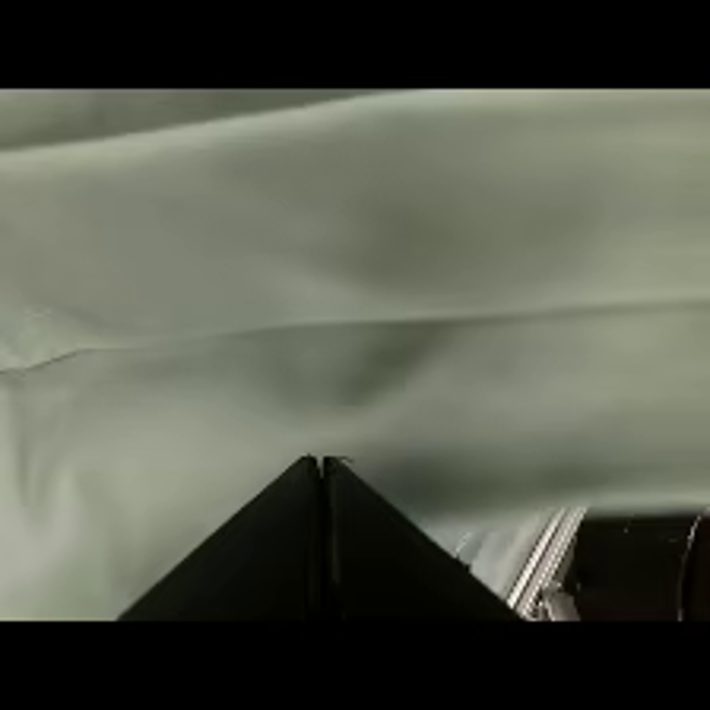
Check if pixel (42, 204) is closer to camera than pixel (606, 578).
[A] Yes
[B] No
[A]
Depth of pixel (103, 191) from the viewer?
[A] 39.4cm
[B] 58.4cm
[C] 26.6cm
[C]
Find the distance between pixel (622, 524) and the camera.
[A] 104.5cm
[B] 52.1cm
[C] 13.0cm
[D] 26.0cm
[B]
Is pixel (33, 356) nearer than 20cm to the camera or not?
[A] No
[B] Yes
[A]
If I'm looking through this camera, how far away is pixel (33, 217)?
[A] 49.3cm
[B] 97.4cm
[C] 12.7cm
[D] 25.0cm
[D]
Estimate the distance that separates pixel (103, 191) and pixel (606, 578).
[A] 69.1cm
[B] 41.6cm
[B]
